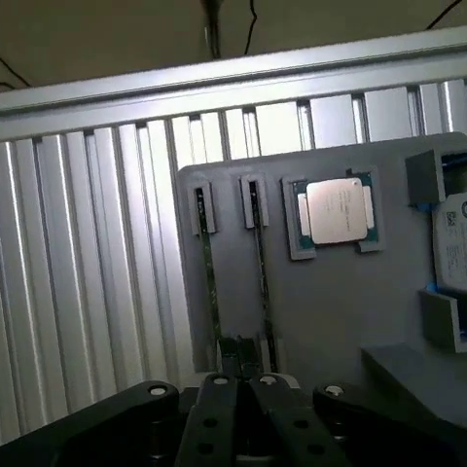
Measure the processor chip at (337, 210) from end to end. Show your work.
Actual size: about 4.2 cm
Endpoints: (334, 179), (342, 242)
Size in the image = sqrt((342 - 334)^2 + (242 - 179)^2) = 64 px
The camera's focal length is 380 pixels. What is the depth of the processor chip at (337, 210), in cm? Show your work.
Distance = focal length * actual size / size in the image = 380 * 4.2 / 64 = 24.9 cm
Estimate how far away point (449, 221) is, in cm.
23.9
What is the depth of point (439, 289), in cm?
25.8
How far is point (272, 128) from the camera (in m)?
0.277
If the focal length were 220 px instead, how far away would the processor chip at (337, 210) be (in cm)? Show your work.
Distance = focal length * actual size / size in the image = 220 * 4.2 / 64 = 14.4 cm
